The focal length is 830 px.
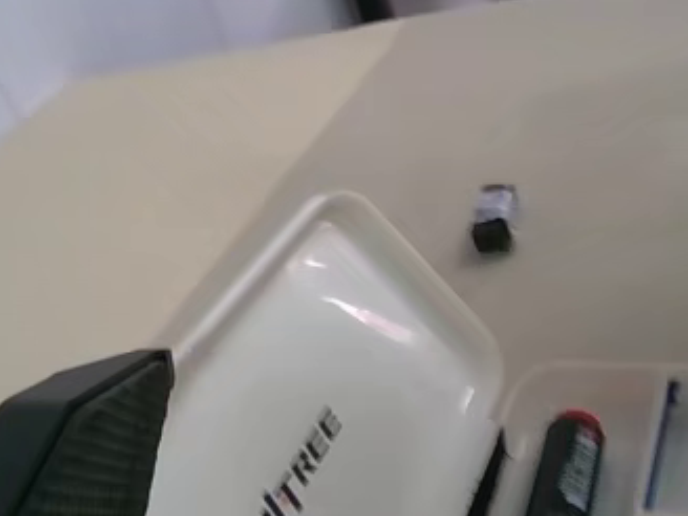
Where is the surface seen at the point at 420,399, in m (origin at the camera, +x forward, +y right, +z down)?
(0.244, 0.023, 0.043)

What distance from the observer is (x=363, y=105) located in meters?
0.59

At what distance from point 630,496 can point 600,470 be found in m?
0.01

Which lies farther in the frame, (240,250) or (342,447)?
(240,250)

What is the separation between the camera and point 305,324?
230mm

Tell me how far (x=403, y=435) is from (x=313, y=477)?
37 mm

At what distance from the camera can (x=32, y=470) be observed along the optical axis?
2.67 inches

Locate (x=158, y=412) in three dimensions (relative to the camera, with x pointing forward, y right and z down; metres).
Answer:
(0.099, -0.022, 0.019)

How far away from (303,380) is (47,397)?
142 millimetres

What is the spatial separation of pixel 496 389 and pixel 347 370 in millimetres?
60

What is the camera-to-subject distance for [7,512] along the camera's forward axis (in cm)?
6.3

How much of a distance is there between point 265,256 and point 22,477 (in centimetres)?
16.4

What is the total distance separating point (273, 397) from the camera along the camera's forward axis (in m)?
0.21

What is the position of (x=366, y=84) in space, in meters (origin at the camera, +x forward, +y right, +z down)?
(0.633, 0.017, -0.129)

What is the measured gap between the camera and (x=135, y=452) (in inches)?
3.56

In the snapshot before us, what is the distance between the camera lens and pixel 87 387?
0.08 meters

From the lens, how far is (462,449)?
241mm

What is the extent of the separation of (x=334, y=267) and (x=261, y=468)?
73 millimetres

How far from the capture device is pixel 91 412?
0.08 m
